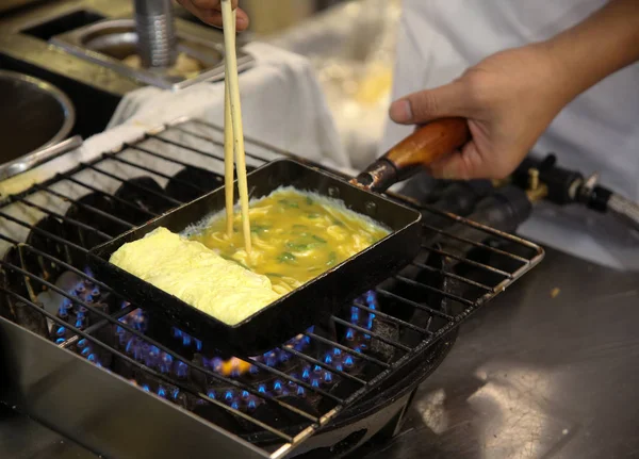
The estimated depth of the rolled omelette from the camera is 1.013 m.
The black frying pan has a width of 0.140 m.
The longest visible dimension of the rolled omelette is 0.131 m.
